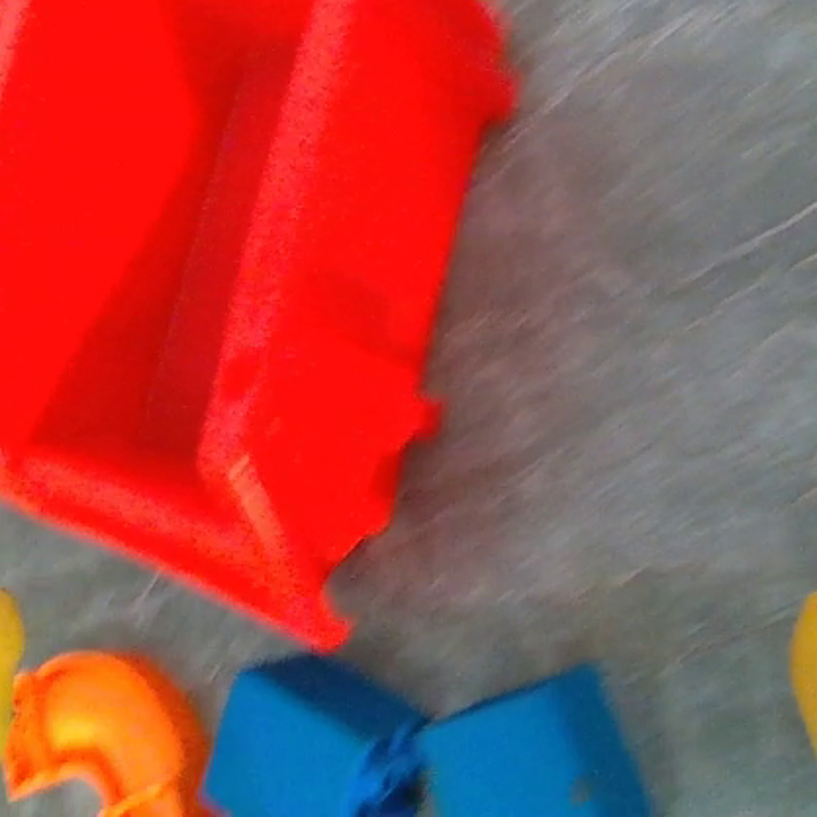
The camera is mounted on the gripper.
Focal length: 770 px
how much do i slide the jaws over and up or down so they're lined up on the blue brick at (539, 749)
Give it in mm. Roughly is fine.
right 25 and down 62

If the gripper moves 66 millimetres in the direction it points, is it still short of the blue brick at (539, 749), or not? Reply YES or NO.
NO.

